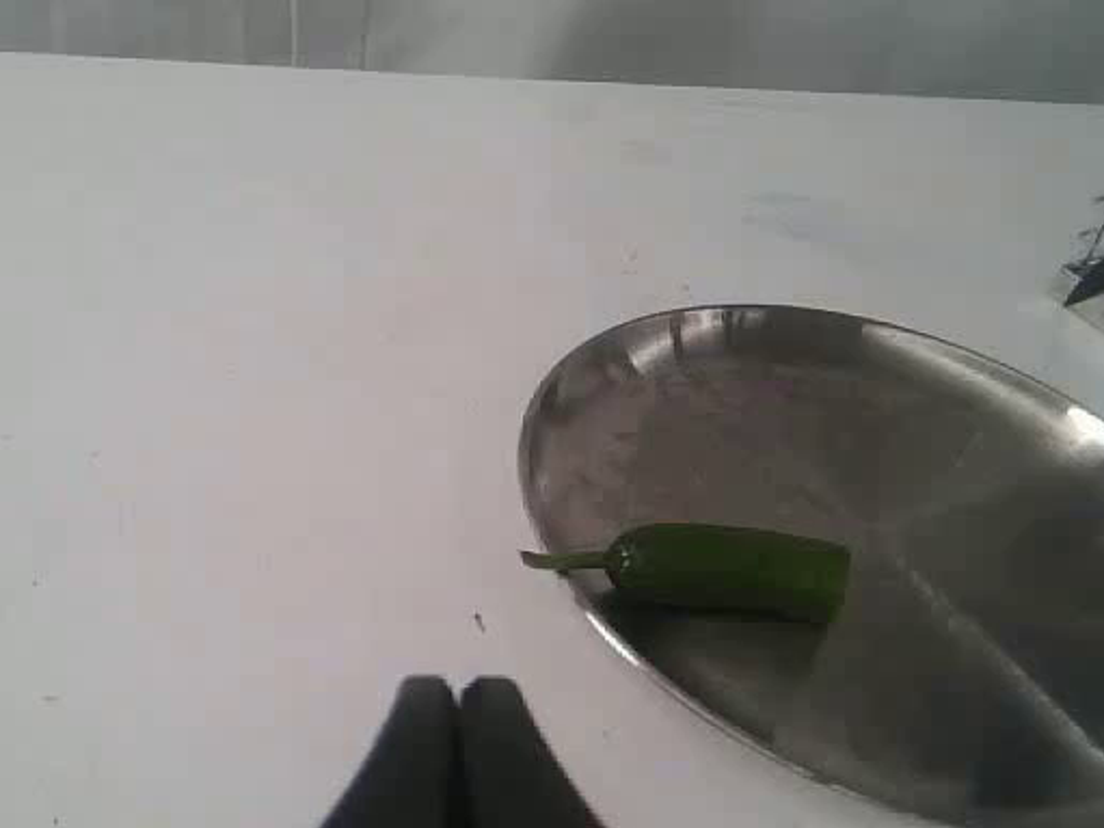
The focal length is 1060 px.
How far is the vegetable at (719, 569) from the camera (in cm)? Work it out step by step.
Physical size: about 8.2 cm
Endpoints: (585, 551), (846, 587)
Size in pixels = sqrt((846 - 585)^2 + (587 - 551)^2) = 263 px
Distance from the camera = focal length * physical size / size in pixels = 1060 * 8.2 / 263 = 33.0 cm
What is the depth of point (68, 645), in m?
0.29
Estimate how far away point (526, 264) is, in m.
0.51
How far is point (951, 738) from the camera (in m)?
0.30
